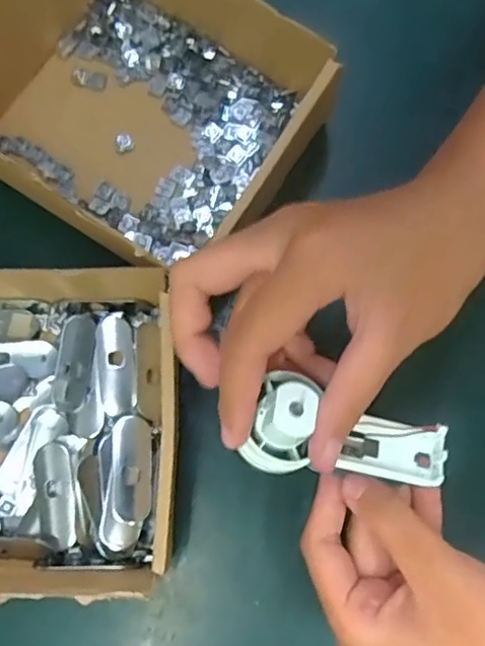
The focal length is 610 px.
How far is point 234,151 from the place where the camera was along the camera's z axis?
34.8cm

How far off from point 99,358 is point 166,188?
0.337 ft

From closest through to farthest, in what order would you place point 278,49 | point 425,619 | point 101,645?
point 425,619, point 101,645, point 278,49

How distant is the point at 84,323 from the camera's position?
321mm

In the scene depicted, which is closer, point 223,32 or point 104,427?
point 104,427

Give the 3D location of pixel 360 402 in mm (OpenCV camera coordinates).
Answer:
(45, 30, 230)

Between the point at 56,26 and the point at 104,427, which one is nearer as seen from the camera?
the point at 104,427

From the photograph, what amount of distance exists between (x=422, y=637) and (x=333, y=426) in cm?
9.1

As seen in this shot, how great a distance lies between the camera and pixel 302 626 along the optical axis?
0.293 metres

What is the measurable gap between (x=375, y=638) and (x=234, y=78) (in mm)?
296

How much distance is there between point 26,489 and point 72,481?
0.028 metres

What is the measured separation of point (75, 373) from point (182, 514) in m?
0.090

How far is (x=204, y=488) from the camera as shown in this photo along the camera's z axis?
0.308 m

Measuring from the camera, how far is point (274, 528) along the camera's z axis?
0.306m

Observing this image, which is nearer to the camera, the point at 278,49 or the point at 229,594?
the point at 229,594

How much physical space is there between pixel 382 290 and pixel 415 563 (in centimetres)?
10.9

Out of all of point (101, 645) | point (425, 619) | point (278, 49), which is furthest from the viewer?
point (278, 49)

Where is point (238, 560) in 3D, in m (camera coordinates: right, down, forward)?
(-0.002, 0.120, 0.302)

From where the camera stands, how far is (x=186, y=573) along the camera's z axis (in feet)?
0.977

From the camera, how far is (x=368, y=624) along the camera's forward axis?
237 millimetres

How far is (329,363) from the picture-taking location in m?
0.267

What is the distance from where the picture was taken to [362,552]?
26.7 centimetres

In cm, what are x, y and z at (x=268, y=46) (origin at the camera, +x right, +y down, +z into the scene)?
(1.4, -14.8, 34.0)
